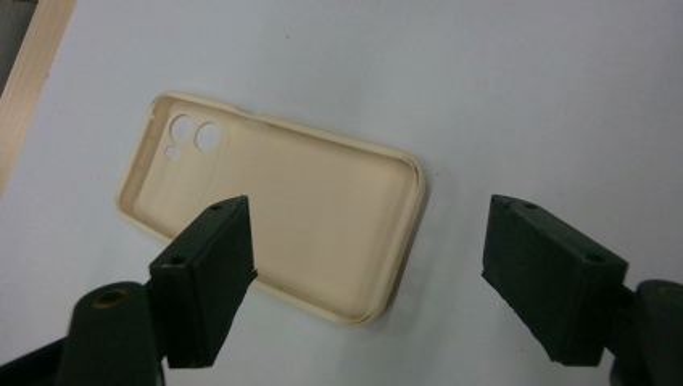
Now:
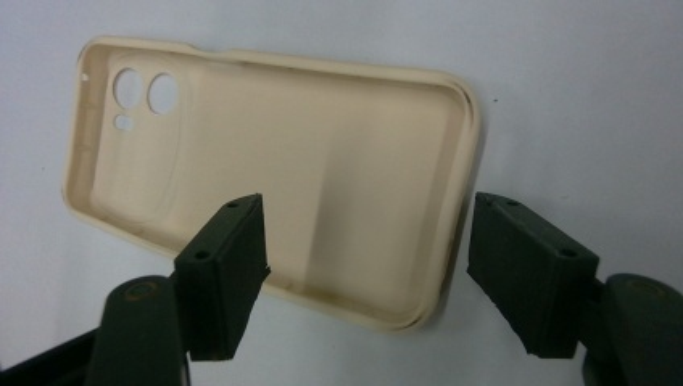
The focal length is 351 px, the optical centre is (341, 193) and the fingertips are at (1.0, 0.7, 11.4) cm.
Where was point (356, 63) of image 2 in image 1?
[348, 136]
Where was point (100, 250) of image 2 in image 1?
[134, 247]
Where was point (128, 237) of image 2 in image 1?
[162, 238]
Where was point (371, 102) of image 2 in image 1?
[353, 164]
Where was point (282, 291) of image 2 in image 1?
[276, 290]
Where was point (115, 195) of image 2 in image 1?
[155, 205]
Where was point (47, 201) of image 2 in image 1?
[98, 203]
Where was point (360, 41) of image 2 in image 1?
[352, 122]
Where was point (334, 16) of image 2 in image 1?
[338, 103]
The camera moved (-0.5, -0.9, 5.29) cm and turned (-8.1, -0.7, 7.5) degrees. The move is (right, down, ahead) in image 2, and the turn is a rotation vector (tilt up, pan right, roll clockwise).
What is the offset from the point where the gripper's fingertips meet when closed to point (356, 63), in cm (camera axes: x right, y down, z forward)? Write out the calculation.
Match in image 1: (348, 136)
Lens distortion: small
With the camera's turn undone = (348, 136) rotated by (8.1, 0.7, -7.5) degrees = (342, 83)
Parallax in y = 83 − 63 = 20 px
Pixels from centre = 83 − 193 = -110 px
Depth = (focal length × move down − pixels from centre × move ahead) / parallax = (351 × (-0.9) − (-110) × 5.29) / 20 = (-315.9 − (-581.9)) / 20 = 266 / 20 = 13.3 cm
Right of the camera = (x − centre x) × depth / focal length = (356 − 341) × 13.3 / 351 = 0.6 cm
Down from the camera = (y − centre y) × depth / focal length = (63 − 193) × 13.3 / 351 = -4.9 cm
Offset = (right, down, depth) − fingertips = (0.6, -4.9, 13.3) − (1.0, 0.7, 11.4) = (-0.4, -5.6, 1.9) cm
Between the fingers? no
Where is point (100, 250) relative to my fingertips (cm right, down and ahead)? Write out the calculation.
Match in image 1: (134, 247)
Lens distortion: small
With the camera's turn undone = (134, 247) rotated by (8.1, 0.7, -7.5) degrees = (149, 222)
Parallax in x = 149 − 100 = 49 px
Pixels from centre = 149 − 341 = -192 px
Depth = (focal length × move right − pixels from centre × move ahead) / parallax = (351 × (-0.5) − (-192) × 5.29) / 49 = (-175.5 − (-1015.68)) / 49 = 840.18 / 49 = 17.1 cm
Right of the camera = (x − centre x) × depth / focal length = (100 − 341) × 17.1 / 351 = -11.7 cm
Down from the camera = (y − centre y) × depth / focal length = (250 − 193) × 17.1 / 351 = 2.8 cm
Offset = (right, down, depth) − fingertips = (-11.7, 2.8, 17.1) − (1.0, 0.7, 11.4) = (-12.7, 2.1, 5.7) cm
Between the fingers? no
